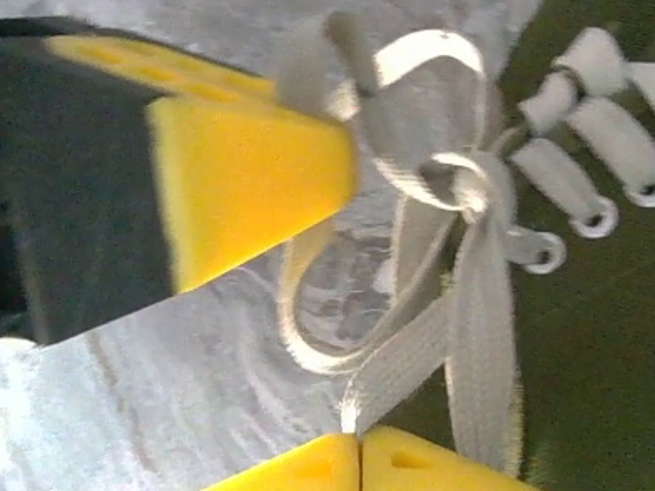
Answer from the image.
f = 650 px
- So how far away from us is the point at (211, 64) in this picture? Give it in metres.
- Approximately 0.148m.
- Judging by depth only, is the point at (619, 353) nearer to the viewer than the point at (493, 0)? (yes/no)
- Yes.
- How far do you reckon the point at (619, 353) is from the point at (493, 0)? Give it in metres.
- Approximately 0.139m.
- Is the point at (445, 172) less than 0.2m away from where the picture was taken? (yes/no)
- Yes.
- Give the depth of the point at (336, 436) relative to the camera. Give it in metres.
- Approximately 0.090m.
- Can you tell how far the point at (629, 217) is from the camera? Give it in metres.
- Approximately 0.121m.
